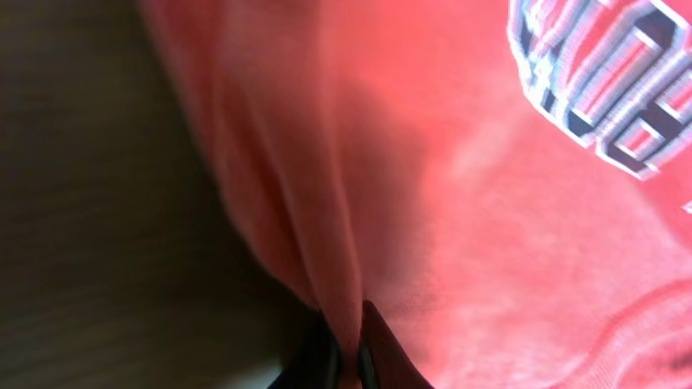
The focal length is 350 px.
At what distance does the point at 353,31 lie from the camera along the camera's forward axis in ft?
0.315

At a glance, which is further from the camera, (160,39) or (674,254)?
(674,254)

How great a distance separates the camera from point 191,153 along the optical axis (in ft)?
0.293

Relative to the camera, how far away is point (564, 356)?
13.2 cm

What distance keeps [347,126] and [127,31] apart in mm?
59

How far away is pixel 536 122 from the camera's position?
0.388 ft

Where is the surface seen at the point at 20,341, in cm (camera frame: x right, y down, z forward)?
(-7.5, 3.3, 7.9)

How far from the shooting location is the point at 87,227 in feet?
0.271

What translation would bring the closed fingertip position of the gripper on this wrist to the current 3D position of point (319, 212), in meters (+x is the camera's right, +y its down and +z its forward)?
(-0.007, -0.029, 0.003)

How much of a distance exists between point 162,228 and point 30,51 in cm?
4.9

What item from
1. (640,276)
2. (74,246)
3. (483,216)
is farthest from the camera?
(640,276)

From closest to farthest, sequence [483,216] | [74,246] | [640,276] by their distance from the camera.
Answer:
[74,246] → [483,216] → [640,276]

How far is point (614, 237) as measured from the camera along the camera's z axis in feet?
0.440

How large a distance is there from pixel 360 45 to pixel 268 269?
6.7 cm

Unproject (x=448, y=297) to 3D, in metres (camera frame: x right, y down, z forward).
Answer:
(0.032, 0.033, 0.114)

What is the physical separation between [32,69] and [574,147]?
0.521 feet

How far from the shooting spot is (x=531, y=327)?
0.412 ft

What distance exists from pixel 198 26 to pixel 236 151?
32 millimetres

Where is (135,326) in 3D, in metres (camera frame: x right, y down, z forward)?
(-0.053, 0.033, 0.086)

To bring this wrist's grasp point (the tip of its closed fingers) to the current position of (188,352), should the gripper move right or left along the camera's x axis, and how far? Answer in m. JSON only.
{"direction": "left", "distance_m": 0.041}

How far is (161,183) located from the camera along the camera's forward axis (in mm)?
87

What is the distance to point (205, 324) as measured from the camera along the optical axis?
0.092 meters

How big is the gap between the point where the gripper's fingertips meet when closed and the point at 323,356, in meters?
0.031

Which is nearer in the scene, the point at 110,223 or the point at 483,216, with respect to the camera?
the point at 110,223

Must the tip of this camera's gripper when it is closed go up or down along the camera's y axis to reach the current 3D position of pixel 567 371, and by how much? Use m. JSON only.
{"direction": "down", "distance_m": 0.034}

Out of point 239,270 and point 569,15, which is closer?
point 239,270
